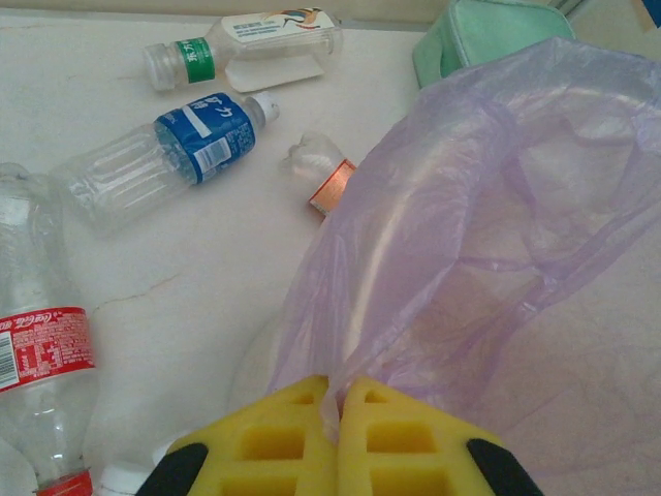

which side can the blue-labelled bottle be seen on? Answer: left
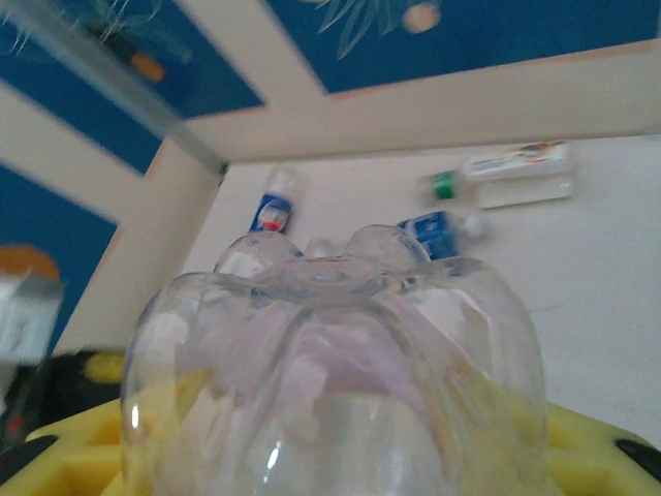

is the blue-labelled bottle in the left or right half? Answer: right
